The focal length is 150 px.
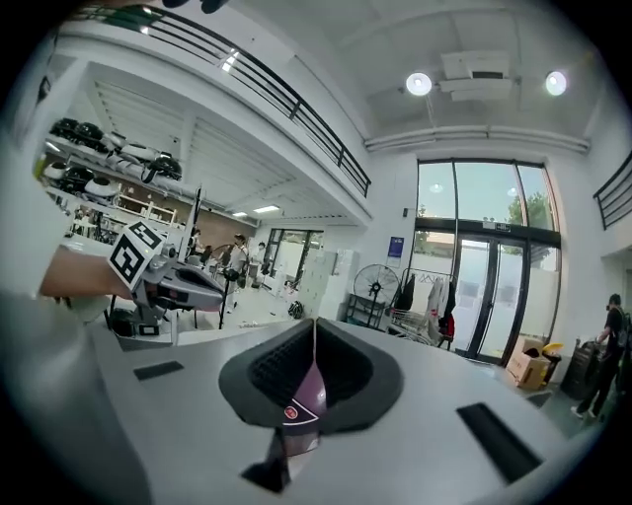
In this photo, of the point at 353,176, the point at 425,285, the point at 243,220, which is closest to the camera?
the point at 425,285

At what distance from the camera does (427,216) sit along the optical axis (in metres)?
2.897

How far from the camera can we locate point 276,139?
1549 millimetres

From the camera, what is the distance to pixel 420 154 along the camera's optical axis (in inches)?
120.99

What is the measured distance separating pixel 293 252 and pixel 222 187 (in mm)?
3082

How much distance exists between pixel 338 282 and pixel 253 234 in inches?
153.06

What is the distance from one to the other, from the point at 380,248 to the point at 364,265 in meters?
0.545

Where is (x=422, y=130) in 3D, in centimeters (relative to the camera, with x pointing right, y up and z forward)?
(250.8, 282.5, 259.2)

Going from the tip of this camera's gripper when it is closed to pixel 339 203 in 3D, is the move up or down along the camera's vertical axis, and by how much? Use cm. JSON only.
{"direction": "up", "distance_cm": 86.9}

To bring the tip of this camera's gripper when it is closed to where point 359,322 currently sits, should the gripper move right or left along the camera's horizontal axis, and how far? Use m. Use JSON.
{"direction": "right", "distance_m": 0.886}

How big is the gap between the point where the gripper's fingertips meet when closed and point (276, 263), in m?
5.550

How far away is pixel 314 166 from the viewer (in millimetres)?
2039

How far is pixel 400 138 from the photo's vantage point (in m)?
3.057

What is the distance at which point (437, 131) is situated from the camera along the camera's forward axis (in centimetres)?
237.0

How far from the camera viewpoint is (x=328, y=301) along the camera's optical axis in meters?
3.215

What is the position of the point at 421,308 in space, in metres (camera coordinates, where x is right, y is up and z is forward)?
(2.071, -1.208, 2.527)

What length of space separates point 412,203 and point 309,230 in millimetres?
3111

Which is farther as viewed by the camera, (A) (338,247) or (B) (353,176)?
(A) (338,247)

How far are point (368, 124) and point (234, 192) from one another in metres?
4.323

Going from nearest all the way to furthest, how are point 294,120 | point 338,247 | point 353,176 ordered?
point 294,120 → point 353,176 → point 338,247

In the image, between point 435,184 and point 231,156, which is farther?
point 435,184

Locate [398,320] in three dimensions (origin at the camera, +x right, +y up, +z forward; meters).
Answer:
(1.578, -1.411, 2.552)

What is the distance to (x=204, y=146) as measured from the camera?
6.233 feet

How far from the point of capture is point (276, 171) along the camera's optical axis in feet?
8.141

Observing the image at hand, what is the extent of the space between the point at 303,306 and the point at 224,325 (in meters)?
1.936

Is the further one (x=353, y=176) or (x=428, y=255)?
(x=353, y=176)

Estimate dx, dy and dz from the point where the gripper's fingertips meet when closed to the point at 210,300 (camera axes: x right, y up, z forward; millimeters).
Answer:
(-170, -34, 104)
